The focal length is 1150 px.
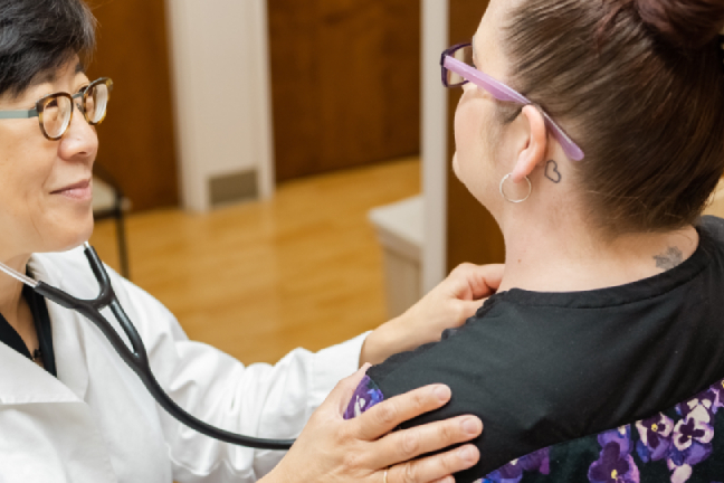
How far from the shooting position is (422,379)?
859mm

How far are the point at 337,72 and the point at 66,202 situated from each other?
385cm

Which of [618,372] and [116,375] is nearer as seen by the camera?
[618,372]

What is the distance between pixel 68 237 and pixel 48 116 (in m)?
0.12

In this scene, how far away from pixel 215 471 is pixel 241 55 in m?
3.28

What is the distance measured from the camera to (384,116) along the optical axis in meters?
5.08

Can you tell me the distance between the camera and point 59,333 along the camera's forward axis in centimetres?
124

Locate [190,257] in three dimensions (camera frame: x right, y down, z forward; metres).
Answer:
(-0.63, 0.06, 4.17)

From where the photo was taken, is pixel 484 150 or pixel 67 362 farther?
pixel 67 362

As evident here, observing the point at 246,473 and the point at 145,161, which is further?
the point at 145,161

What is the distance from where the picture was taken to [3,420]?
1.12 m

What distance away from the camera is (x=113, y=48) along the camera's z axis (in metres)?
4.32

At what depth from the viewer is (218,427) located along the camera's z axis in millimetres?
1372

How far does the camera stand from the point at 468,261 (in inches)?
86.5

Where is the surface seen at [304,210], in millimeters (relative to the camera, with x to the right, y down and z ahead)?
(-233, -123, 4630)

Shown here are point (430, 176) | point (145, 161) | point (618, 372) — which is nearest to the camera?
point (618, 372)

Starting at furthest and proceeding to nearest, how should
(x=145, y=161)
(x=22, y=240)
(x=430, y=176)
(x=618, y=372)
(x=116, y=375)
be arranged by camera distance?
1. (x=145, y=161)
2. (x=430, y=176)
3. (x=116, y=375)
4. (x=22, y=240)
5. (x=618, y=372)

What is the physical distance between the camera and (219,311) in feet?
12.3

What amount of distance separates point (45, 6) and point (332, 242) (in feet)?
10.6

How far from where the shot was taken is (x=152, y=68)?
4.43 meters

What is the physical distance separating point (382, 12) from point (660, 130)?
418 centimetres

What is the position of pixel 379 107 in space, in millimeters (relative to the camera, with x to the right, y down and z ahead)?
(72, -577, 5047)

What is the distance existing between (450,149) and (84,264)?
36.9 inches
